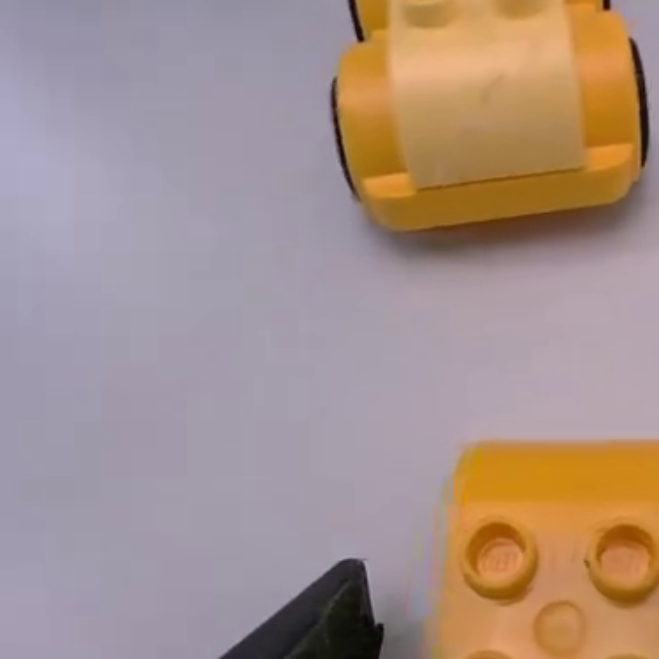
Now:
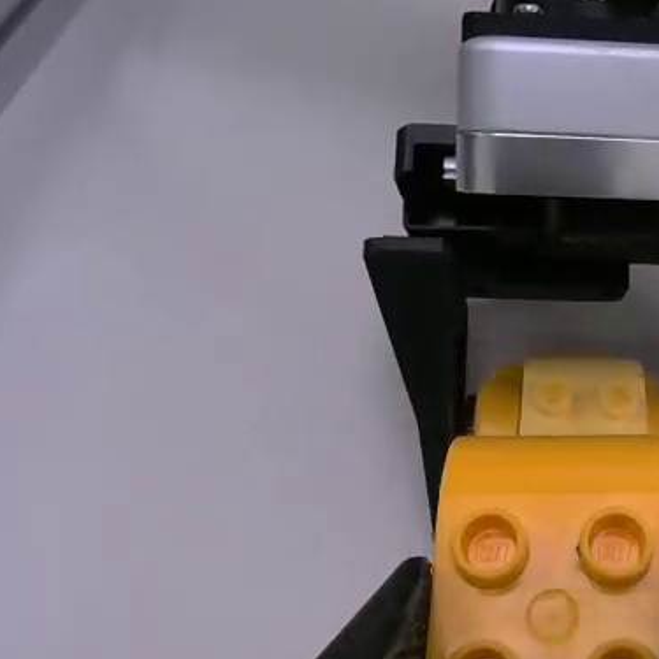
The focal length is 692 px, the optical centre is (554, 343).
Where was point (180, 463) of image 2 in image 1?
[89, 100]
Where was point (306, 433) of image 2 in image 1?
[220, 60]
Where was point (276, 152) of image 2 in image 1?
out of view
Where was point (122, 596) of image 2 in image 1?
[31, 202]
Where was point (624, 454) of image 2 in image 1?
moved
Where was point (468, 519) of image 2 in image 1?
moved
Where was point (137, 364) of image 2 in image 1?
[44, 37]
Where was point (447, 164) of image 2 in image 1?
out of view
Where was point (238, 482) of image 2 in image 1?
[149, 104]
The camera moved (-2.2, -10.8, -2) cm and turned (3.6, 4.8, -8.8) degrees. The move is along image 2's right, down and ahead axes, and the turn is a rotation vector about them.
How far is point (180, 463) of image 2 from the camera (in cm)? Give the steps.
Same point in image 1: (89, 100)
Lens distortion: too large to triangulate
Estimated depth ≈ 19.7 cm
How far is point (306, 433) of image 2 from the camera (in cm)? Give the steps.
Same point in image 1: (220, 60)
Lens distortion: small
Corrected for the turn = (220, 60) rotated by (-3.6, -4.8, 8.8) degrees = (201, 46)
Shift in y = 46 − 433 = -387 px
Pixels from centre = 46 − 343 = -297 px
Depth = (focal length × move down − pixels from centre × move ahead) / shift = (692 × (-10.8) − (-297) × (-2)) / (-387) = (-7473.6 − 594) / (-387) = -8067.6 / (-387) = 20.8 cm
